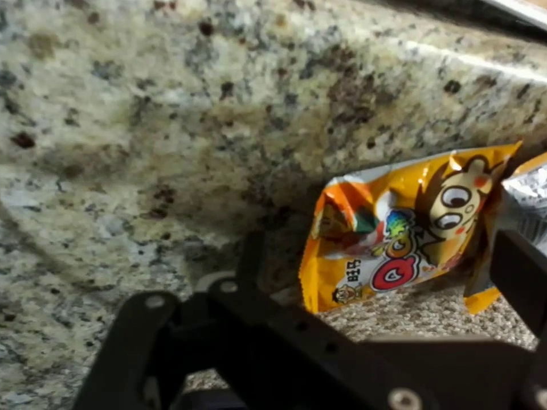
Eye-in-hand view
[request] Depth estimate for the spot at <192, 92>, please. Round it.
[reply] 14 centimeters
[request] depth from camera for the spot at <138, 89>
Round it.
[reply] 14 centimeters
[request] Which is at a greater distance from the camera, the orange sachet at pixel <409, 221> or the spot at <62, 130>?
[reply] the orange sachet at pixel <409, 221>
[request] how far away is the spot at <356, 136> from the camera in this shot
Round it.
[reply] 16 centimeters
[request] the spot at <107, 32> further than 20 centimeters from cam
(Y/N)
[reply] N
